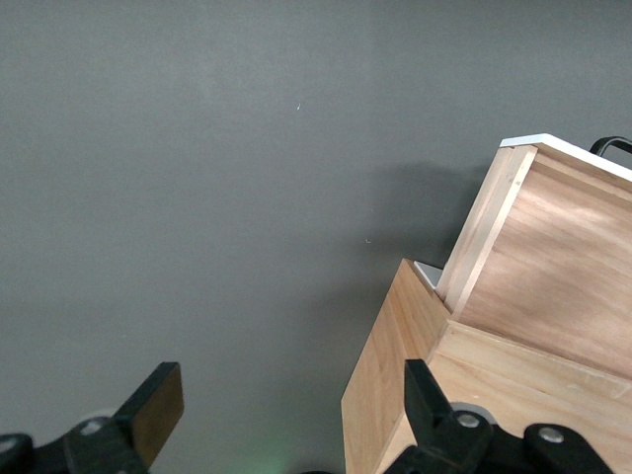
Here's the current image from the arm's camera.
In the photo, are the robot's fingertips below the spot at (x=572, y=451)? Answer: no
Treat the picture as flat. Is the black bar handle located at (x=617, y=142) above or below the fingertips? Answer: above
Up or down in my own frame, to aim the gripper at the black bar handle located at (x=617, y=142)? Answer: up
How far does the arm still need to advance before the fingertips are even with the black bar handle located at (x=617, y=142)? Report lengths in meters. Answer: 0.222 m
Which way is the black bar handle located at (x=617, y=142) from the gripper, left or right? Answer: right
